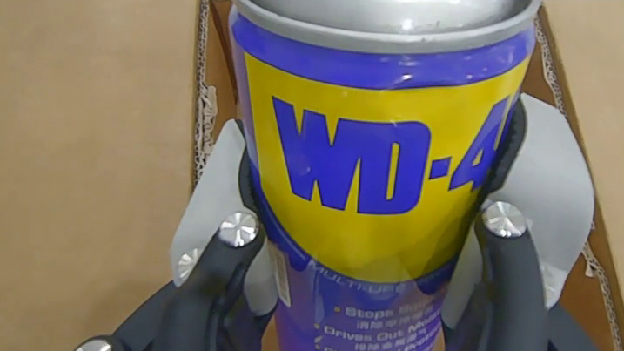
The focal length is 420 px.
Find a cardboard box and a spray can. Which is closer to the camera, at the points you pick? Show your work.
Cardboard box: at (96, 94), depth ≈ 22.2 cm
Spray can: at (382, 30), depth ≈ 6.9 cm
Depths: 6.9 < 22.2
Closer to the camera: spray can
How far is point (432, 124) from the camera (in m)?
0.075
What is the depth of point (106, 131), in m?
0.217
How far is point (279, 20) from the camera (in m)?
0.069
